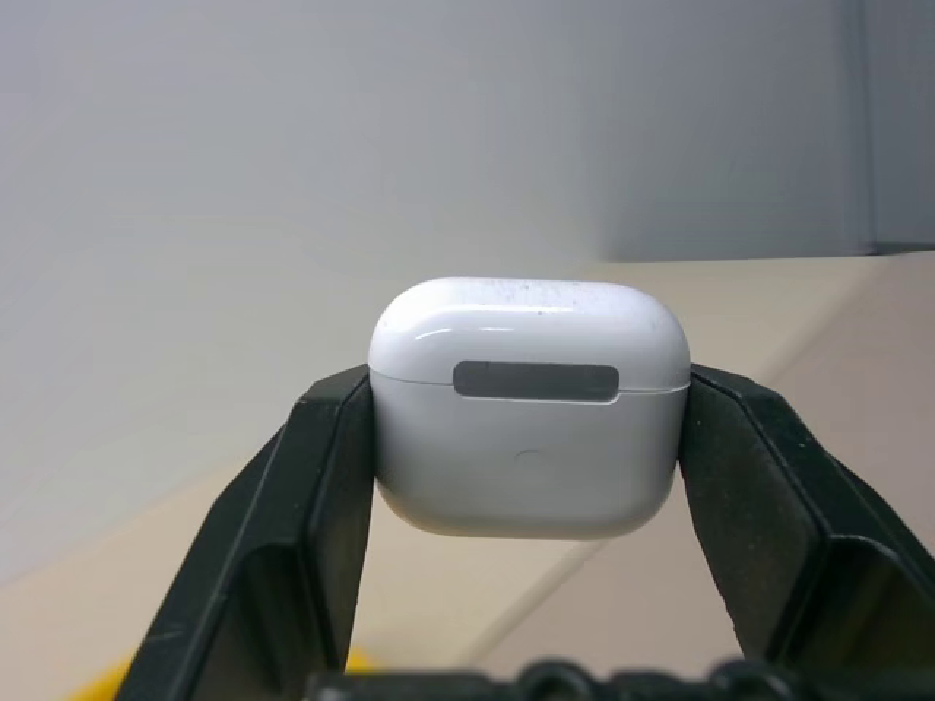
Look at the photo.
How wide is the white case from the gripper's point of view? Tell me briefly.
The width of the white case is 1.8in.
